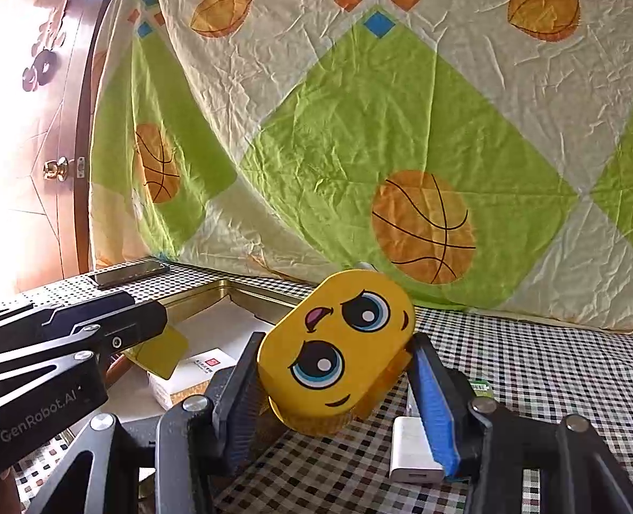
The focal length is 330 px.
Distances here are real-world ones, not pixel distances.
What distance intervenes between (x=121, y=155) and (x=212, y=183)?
0.277 metres

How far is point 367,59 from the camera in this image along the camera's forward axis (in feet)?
1.366

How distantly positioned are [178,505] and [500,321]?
1.644ft

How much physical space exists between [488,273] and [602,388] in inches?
9.16

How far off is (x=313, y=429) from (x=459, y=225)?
394 millimetres

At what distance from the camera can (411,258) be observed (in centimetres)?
45.6

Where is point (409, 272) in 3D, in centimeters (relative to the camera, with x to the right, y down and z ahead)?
(13.3, 2.3, 46.4)

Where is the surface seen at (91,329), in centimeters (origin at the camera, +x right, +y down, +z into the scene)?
(-9.2, 3.0, 10.9)

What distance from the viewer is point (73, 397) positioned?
2.95 inches

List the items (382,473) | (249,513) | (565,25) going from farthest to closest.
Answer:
(565,25) > (382,473) > (249,513)

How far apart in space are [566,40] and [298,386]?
1.846 ft

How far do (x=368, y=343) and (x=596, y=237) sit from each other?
0.462 metres

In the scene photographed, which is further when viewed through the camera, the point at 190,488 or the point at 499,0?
the point at 499,0

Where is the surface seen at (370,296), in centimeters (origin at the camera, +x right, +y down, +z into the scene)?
(1.9, 1.4, 11.6)

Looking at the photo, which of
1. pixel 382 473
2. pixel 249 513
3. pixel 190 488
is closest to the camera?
pixel 190 488

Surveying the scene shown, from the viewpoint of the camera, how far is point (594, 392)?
243mm

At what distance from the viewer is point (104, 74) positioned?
1.864 ft

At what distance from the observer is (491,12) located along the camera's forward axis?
13.25 inches

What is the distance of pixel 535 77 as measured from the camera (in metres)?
0.340

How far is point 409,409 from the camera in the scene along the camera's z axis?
23.1cm

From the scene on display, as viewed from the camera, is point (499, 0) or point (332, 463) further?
point (499, 0)

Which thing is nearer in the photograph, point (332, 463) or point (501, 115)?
point (332, 463)

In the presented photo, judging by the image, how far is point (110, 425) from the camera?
0.064 metres
